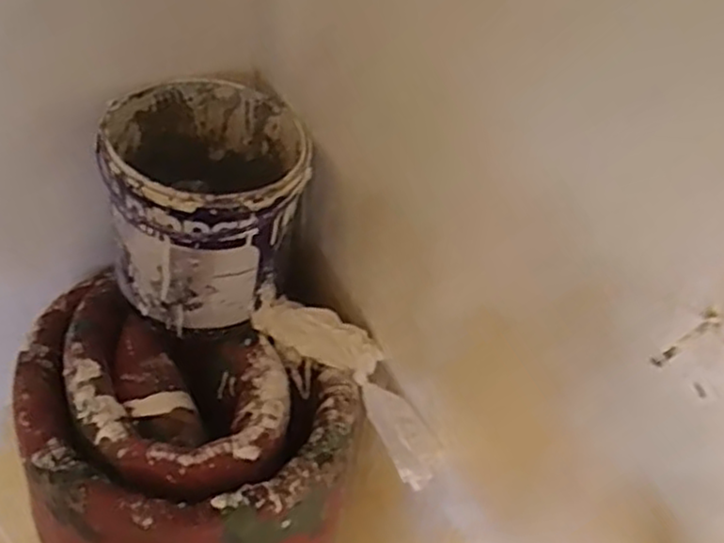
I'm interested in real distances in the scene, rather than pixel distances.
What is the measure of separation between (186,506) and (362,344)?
214 millimetres

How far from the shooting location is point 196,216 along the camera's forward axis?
578 mm

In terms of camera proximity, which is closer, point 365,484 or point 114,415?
point 114,415

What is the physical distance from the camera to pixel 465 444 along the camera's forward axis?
2.083 ft

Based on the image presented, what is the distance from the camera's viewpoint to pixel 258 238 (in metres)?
0.63

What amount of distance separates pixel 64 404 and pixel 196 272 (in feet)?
0.53

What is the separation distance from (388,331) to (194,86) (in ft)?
1.01

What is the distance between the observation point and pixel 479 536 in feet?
2.23

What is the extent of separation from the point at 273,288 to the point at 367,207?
12.4 cm

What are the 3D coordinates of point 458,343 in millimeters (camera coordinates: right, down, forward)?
(76, 57, 566)

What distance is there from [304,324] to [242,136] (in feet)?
0.65

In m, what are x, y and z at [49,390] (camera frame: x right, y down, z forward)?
(-0.280, 0.107, 0.641)

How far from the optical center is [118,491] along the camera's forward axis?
22.87 inches

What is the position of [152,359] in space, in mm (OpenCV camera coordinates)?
(-199, 84, 681)

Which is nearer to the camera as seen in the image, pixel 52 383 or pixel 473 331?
pixel 473 331

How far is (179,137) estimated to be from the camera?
0.71 m

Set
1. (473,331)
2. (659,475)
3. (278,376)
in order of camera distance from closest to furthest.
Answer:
(659,475)
(473,331)
(278,376)

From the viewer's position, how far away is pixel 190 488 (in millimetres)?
591

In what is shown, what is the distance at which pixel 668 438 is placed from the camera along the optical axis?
16.31 inches

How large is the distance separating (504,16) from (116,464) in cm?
49.0

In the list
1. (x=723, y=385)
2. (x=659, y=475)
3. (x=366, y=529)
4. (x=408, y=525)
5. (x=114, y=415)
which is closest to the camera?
(x=723, y=385)

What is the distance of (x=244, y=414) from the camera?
2.163 feet
